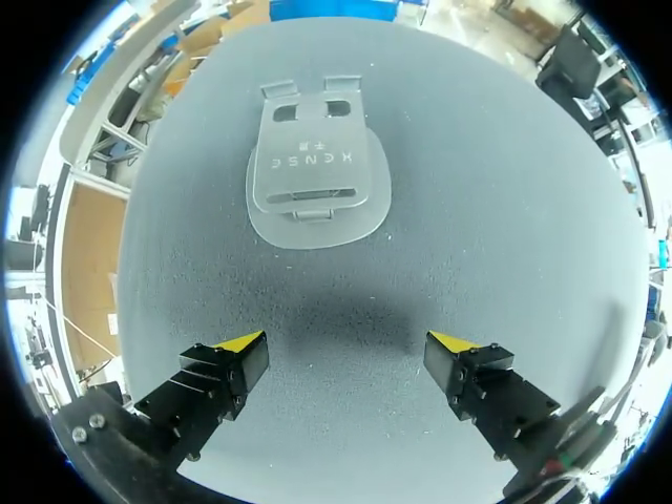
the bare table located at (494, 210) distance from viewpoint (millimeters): 124
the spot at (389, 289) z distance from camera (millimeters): 121
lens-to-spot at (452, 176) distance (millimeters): 124
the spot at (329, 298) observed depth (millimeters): 120
